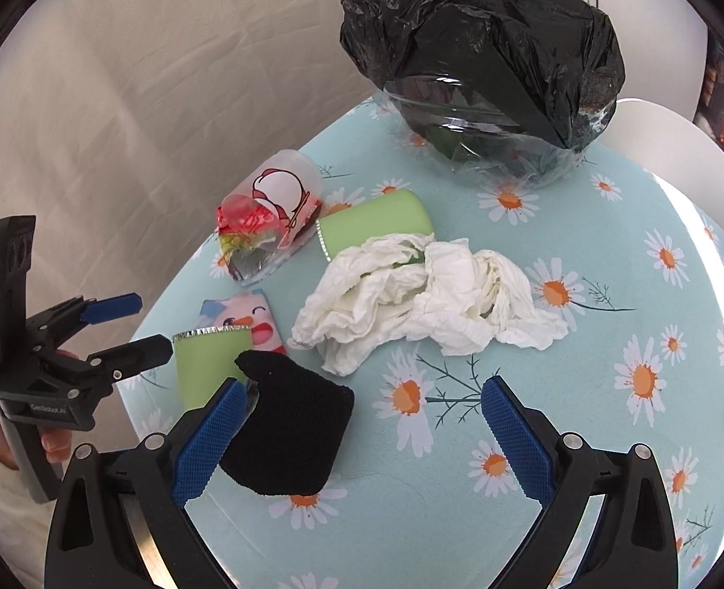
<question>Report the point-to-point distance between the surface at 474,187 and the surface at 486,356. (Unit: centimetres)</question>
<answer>16.1</answer>
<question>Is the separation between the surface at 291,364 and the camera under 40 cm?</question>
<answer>Yes</answer>
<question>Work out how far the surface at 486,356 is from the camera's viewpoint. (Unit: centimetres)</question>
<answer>18.0</answer>
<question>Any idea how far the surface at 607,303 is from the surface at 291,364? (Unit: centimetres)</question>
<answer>23.1</answer>
